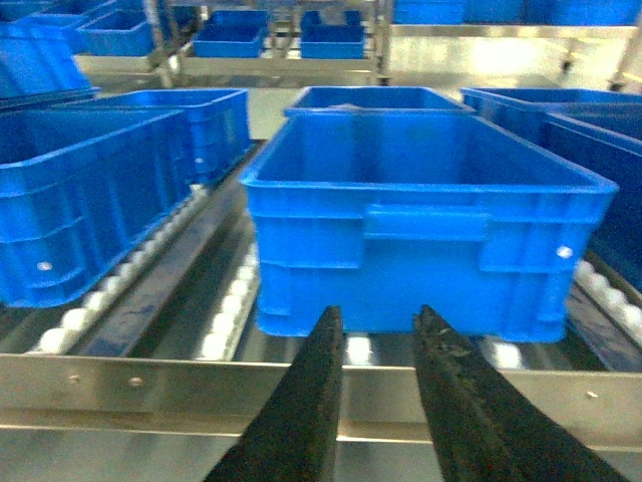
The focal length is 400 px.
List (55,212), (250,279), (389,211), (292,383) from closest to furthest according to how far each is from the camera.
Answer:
(292,383)
(389,211)
(55,212)
(250,279)

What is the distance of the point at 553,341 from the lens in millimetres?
421

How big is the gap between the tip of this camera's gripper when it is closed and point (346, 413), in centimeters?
28.7

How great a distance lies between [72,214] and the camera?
0.461 metres

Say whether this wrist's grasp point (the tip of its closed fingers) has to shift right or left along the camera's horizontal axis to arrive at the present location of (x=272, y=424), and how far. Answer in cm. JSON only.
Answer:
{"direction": "left", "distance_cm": 1.8}

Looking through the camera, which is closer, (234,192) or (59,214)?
(59,214)

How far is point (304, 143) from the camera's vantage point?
73.0cm

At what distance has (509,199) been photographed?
331 mm

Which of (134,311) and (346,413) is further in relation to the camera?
(134,311)

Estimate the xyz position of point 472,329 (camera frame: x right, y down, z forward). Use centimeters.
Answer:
(14.6, 8.3, 40.1)

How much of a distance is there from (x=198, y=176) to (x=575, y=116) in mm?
744

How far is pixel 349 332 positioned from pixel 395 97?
0.841m

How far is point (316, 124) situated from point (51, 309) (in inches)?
19.38

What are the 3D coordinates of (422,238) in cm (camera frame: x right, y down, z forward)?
(7.9, -0.8, 33.3)

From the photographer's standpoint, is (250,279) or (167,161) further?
(167,161)

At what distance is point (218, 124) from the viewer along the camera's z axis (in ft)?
2.917

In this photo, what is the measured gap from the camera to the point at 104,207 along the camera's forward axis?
1.716 ft

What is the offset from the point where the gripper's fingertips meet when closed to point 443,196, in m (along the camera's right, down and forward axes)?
(0.086, -0.065, 0.228)

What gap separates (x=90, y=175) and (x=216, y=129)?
43.4 cm

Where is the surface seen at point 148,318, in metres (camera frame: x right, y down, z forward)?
(-0.192, 0.077, 0.430)

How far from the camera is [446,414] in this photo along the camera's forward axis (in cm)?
6.9

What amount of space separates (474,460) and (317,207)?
0.942 ft

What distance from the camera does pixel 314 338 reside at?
85mm

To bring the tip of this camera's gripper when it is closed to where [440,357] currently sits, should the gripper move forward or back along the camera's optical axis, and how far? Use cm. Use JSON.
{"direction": "back", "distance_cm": 2.1}

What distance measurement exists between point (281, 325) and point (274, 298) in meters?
0.032

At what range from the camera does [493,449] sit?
0.061m

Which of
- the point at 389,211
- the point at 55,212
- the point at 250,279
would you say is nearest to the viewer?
the point at 389,211
